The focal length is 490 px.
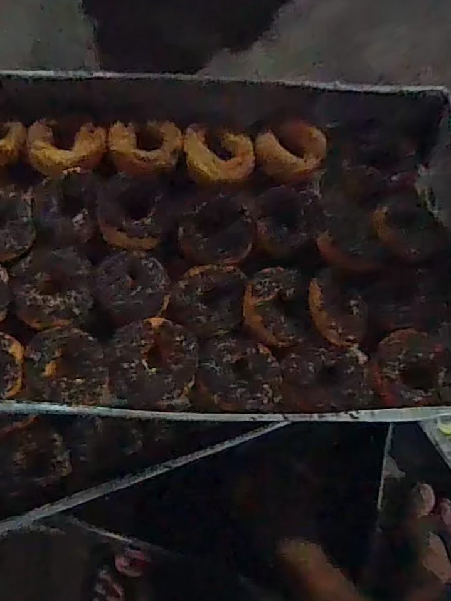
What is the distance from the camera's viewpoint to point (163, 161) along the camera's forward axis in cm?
61.6

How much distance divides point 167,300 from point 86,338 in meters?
0.101

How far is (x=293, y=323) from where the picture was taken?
555 mm

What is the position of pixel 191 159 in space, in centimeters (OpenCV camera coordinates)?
(-4.6, -17.2, 62.9)

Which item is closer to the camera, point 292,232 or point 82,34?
point 292,232

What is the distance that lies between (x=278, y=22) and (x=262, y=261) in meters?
0.645

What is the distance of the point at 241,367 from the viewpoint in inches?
20.92

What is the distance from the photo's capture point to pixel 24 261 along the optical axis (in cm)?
54.1

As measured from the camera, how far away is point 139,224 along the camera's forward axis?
1.909ft

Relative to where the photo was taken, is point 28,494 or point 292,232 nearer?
point 28,494

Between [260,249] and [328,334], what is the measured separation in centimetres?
12.4

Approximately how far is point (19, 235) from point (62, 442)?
0.245 m

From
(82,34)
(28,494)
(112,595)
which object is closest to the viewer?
(28,494)

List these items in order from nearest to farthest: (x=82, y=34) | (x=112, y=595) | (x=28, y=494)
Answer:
(x=28, y=494)
(x=112, y=595)
(x=82, y=34)

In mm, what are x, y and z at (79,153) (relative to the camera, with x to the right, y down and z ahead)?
(-177, -175, 593)

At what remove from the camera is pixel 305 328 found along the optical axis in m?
0.555

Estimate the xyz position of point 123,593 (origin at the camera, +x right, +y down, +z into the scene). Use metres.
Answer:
(-0.127, 0.369, 0.571)

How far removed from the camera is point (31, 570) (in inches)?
23.15

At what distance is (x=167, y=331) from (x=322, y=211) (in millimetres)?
238

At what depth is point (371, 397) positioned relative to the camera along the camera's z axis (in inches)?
21.36

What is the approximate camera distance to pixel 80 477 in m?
0.525

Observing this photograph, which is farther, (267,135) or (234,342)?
(267,135)

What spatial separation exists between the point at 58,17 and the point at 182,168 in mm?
593
